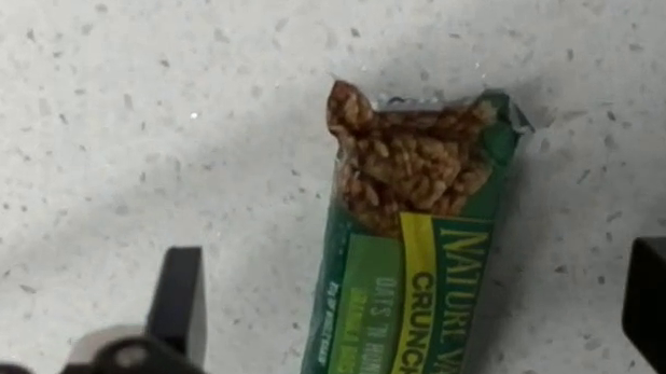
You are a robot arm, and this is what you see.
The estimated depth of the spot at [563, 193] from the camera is 0.216 metres.
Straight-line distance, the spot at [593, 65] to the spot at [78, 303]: 0.153 metres.
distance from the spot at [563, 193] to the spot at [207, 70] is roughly 0.100 metres
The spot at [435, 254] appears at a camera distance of 0.194 metres.
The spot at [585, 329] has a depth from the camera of 0.228 metres.
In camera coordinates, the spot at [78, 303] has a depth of 0.219 metres.
